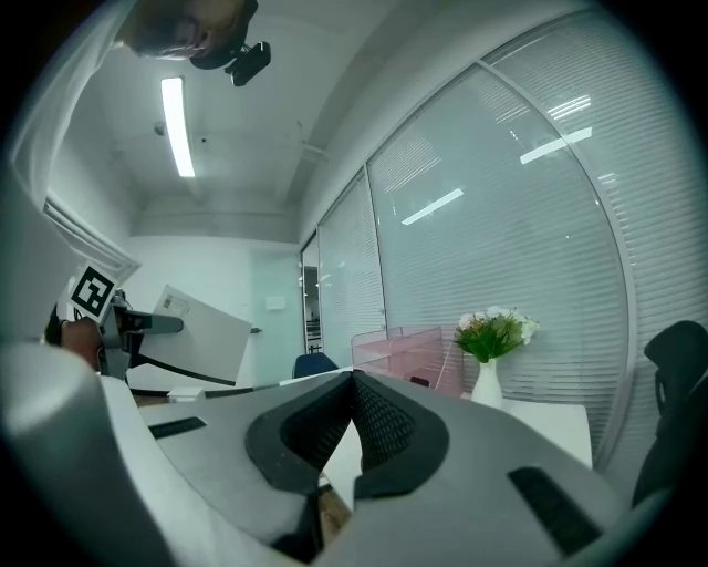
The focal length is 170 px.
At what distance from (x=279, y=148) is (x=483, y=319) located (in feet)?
10.377

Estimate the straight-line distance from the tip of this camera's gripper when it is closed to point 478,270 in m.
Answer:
0.708

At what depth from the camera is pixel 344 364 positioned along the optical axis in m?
1.451

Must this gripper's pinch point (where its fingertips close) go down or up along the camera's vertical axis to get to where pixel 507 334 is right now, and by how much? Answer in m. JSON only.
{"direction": "down", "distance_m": 0.098}

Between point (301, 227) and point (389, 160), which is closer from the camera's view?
point (389, 160)

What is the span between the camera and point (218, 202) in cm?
251.4

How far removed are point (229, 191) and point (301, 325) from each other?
3006 mm

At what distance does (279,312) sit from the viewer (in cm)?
265.7

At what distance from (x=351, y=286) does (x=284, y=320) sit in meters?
1.799

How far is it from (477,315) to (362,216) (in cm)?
113.6

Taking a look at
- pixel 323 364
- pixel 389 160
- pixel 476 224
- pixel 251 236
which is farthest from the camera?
pixel 251 236

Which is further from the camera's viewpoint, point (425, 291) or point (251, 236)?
point (251, 236)

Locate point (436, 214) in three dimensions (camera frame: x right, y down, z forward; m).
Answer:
(0.414, -0.347, 0.758)

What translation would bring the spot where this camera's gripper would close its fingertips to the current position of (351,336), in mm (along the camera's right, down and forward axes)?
(-19, 398, 1276)

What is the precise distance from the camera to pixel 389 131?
1.020 m

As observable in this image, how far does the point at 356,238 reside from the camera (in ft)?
4.563

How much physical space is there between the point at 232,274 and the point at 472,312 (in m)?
3.111

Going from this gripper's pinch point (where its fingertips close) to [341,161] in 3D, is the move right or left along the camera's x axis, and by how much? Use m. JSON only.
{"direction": "left", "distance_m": 0.150}

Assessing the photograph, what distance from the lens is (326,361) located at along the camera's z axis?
1501 mm

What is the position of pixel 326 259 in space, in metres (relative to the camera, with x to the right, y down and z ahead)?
(-0.323, -0.276, 1.938)

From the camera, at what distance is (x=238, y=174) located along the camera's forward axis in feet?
7.618

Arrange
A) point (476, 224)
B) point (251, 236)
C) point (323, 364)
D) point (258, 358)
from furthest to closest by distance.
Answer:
point (251, 236)
point (258, 358)
point (323, 364)
point (476, 224)

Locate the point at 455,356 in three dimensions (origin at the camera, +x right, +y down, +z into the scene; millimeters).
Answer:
(391, 283, 561)

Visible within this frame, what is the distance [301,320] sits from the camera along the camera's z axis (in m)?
2.811

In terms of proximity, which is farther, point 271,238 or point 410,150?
point 271,238

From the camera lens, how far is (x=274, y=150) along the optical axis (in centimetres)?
206.8

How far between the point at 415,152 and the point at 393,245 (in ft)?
2.037
